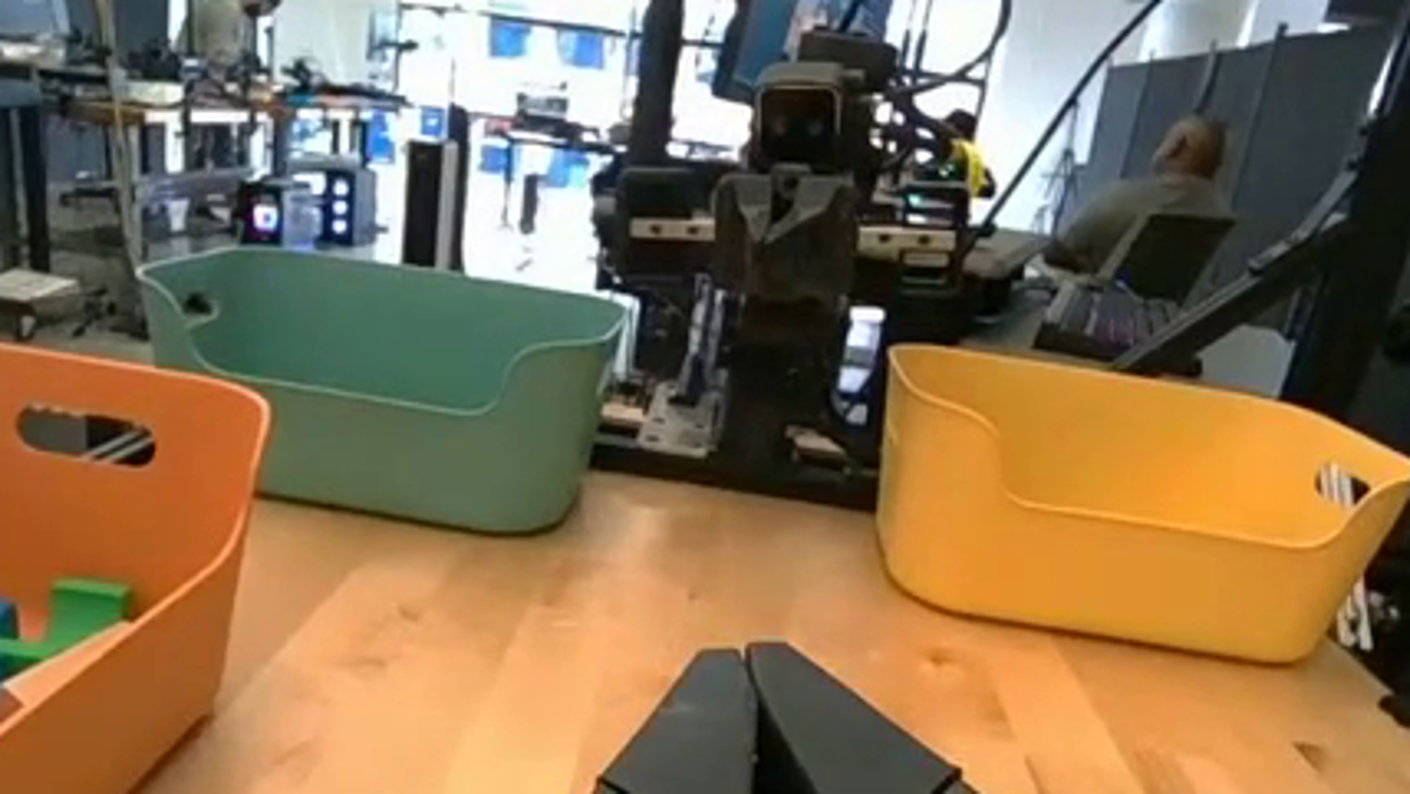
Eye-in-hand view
will need to grip the teal bin at pixel (426,370), how wide is it
[inches] Answer in JSON.
Answer: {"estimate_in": 9.7}
